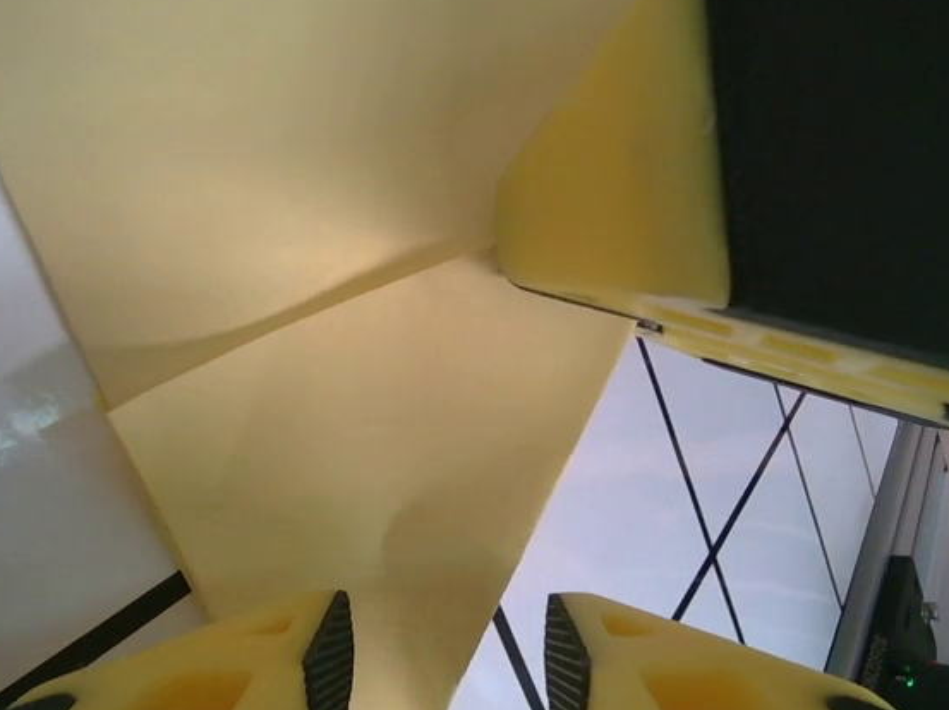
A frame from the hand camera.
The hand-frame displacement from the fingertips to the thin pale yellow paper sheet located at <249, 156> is 4 centimeters to the left, 5 centimeters up and 6 centimeters forward.
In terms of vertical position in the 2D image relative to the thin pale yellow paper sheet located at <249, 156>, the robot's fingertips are further down.
